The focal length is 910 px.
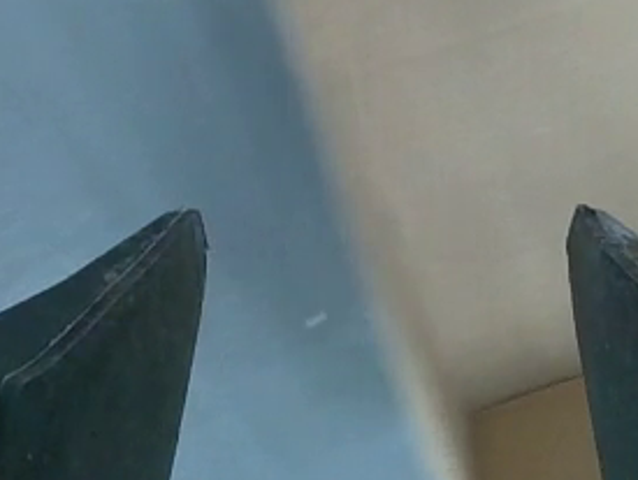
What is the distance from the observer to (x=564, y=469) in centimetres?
21.2

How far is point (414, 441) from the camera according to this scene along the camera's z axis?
0.256 m

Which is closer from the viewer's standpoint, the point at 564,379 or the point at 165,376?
the point at 165,376

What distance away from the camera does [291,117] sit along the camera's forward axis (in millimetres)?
236

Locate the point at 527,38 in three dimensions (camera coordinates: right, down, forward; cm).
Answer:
(5.4, -5.2, 22.9)

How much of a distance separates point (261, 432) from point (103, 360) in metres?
0.156

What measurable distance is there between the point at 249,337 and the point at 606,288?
0.457 feet

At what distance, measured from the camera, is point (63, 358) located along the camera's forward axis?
93 mm

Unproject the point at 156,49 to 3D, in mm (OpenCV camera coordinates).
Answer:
(-42, -49, 232)

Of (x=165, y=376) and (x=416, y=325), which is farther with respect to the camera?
(x=416, y=325)

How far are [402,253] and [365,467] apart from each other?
0.060m

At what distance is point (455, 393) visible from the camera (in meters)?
0.252

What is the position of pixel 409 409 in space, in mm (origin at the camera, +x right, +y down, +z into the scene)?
(25, 45, 253)

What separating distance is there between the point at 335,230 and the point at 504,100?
0.056m

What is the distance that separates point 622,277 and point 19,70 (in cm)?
17.3

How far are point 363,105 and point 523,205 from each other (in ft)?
0.165

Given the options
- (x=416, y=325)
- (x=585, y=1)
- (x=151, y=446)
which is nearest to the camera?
(x=151, y=446)

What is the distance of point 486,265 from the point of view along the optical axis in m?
0.244

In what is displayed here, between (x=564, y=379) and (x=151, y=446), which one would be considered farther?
(x=564, y=379)

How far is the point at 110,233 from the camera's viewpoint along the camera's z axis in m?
0.244

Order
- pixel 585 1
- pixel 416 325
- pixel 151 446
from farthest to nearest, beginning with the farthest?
1. pixel 416 325
2. pixel 585 1
3. pixel 151 446

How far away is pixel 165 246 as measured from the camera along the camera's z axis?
0.431ft

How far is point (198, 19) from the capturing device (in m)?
0.230
